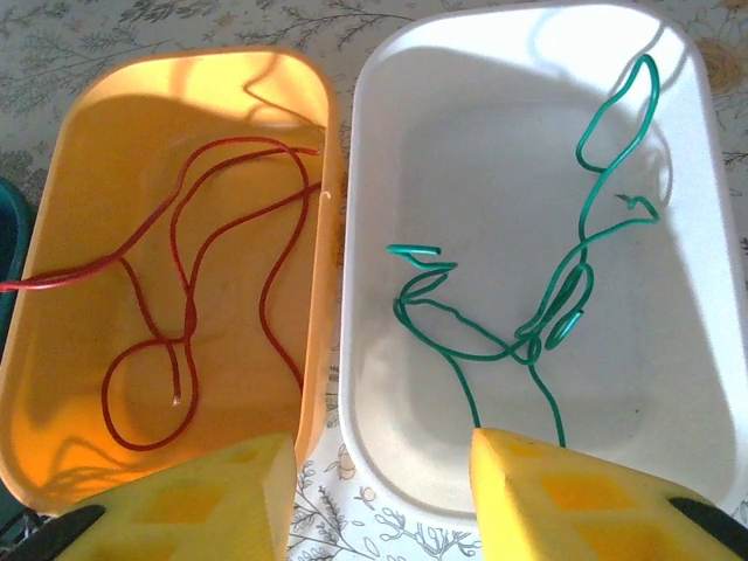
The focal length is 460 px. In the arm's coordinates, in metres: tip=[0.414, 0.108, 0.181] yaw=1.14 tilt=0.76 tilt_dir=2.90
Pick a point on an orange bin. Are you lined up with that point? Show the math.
Orange bin: pixel (131, 131)
Going straight down, the gripper lands at: (432, 434)
Gap right in the image ≈ -0.178 m
Gap up in the image ≈ 0.184 m
Image right, in the arm's axes = (cos(yaw), sin(yaw)) = (cos(1.14), sin(1.14)) = (0.418, 0.909)
Image up, in the arm's axes = (-sin(yaw), cos(yaw)) = (-0.909, 0.418)
Move = gap right × image right + gap up × image up = -0.178 × (0.418, 0.909) + 0.184 × (-0.909, 0.418) = (-0.242, -0.085) m
Target = tip + move = (0.414, 0.108) + (-0.242, -0.085) = (0.172, 0.023) m
Distance to move = √((-0.242)² + (-0.085)²) = 0.256 m
Lined up (within 0.02 m)? 0.256 ≥ 0.02, so no
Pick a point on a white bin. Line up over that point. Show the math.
White bin: pixel (476, 102)
Going straight down, the gripper lands at: (432, 434)
Gap right in the image ≈ 0.038 m
Gap up in the image ≈ 0.195 m
Image right, in the arm's axes = (cos(yaw), sin(yaw)) = (cos(1.14), sin(1.14)) = (0.418, 0.909)
Image up, in the arm's axes = (-sin(yaw), cos(yaw)) = (-0.909, 0.418)
Move = gap right × image right + gap up × image up = 0.038 × (0.418, 0.909) + 0.195 × (-0.909, 0.418) = (-0.161, 0.116) m
Target = tip + move = (0.414, 0.108) + (-0.161, 0.116) = (0.253, 0.224) m
Distance to move = √((-0.161)² + 0.116²) = 0.198 m
Lined up already (within 0.02 m)? 0.198 ≥ 0.02, so no
